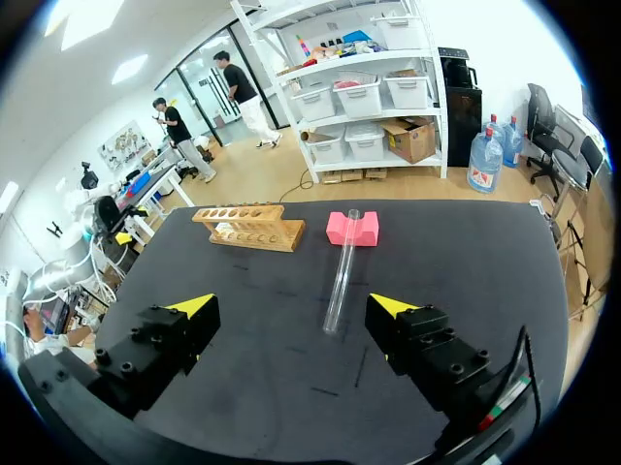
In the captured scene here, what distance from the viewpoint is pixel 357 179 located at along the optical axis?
167.0 centimetres

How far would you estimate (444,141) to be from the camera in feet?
3.599

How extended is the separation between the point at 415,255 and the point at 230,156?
371.9 cm

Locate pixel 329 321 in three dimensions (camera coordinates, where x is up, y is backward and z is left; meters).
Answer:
(-0.129, -0.251, -0.042)

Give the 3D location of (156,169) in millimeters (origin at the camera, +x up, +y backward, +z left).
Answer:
(1131, -3298, 2828)

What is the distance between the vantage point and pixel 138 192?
1.615 meters

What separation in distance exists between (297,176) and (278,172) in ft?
1.012

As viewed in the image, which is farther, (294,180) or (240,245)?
(294,180)

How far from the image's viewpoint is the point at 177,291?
0.407m

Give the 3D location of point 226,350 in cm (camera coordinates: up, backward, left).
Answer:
(-20.4, -27.3, 11.5)

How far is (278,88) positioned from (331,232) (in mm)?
1380

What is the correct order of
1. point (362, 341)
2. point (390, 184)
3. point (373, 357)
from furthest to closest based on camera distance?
point (390, 184) > point (362, 341) > point (373, 357)

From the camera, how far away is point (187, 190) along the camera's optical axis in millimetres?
3191

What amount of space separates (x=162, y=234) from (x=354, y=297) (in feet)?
2.244

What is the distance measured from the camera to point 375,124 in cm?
142.4

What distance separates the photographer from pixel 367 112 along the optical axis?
44.59 inches

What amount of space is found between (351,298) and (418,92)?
1325 mm

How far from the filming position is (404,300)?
0.238 metres

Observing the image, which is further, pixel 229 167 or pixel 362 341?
pixel 229 167

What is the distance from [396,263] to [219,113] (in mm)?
4918

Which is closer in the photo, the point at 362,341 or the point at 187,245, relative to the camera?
the point at 362,341

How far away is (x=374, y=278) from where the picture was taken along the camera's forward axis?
10.99 inches

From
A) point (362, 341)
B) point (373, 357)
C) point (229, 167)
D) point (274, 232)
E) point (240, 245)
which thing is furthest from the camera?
point (229, 167)
